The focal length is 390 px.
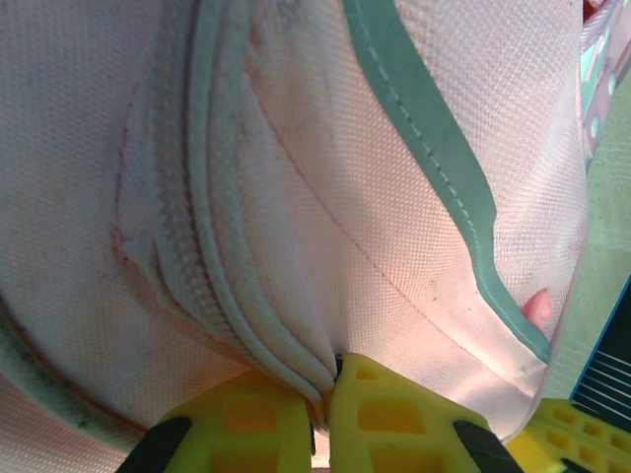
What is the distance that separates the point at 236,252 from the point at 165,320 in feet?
0.062

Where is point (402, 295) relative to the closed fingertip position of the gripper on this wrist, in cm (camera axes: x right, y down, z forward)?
(2.3, -1.8, 1.5)

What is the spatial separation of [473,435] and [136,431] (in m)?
0.063

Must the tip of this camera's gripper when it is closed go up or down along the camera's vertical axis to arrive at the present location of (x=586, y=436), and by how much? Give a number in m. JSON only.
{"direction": "down", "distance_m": 0.061}

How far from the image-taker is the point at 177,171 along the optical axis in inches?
2.46

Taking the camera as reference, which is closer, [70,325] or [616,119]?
[70,325]

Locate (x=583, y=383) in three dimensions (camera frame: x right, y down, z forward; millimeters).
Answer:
(525, 290, 744)

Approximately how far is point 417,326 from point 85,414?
8.8 cm

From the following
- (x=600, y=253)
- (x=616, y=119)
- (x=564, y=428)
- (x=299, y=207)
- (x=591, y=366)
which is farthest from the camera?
(x=591, y=366)

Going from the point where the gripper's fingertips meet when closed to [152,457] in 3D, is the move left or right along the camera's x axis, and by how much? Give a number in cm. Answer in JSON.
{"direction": "left", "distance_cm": 2.4}

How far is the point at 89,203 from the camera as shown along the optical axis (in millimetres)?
62

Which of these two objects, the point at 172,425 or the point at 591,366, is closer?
the point at 172,425

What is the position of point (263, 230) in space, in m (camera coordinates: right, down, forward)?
(-0.010, -0.001, 0.074)

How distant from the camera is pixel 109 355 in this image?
0.069m

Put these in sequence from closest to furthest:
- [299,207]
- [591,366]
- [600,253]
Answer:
[299,207] < [600,253] < [591,366]

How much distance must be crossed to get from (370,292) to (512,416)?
0.390 feet

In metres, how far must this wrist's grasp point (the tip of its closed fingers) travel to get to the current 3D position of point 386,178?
0.051

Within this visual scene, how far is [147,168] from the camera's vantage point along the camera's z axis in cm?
6.2

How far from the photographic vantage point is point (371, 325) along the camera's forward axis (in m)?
0.105

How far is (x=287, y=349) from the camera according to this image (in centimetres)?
7.5

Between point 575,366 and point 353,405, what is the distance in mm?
765

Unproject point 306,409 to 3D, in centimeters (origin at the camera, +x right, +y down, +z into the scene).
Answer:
(-0.2, 3.0, 6.7)

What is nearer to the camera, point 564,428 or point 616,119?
point 564,428

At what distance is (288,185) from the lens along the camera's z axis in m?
0.079

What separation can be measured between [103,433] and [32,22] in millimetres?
68

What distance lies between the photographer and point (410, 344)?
0.119m

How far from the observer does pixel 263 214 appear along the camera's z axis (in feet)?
0.241
